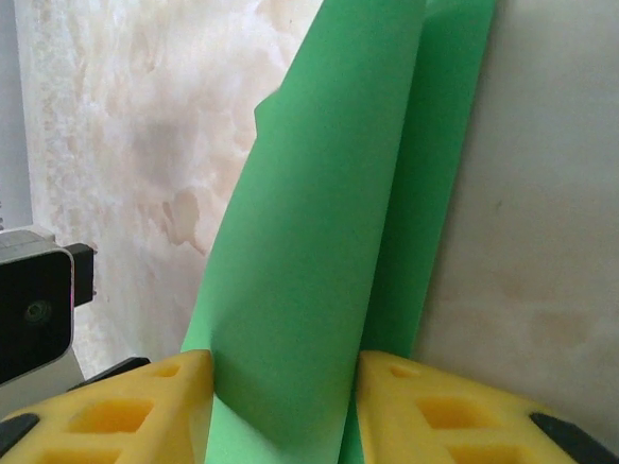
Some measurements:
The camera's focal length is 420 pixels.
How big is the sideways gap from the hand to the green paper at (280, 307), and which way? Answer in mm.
Left by 1 mm
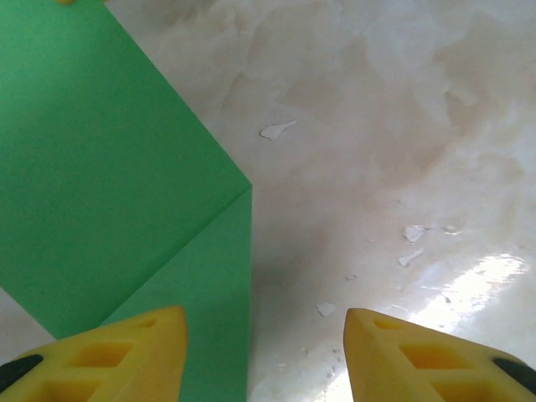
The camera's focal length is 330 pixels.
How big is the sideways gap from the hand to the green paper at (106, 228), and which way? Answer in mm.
Left by 51 mm
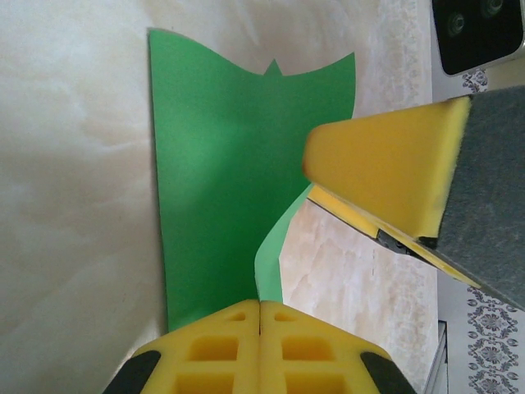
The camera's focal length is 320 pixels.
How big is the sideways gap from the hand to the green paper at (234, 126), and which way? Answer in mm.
Left by 10 mm
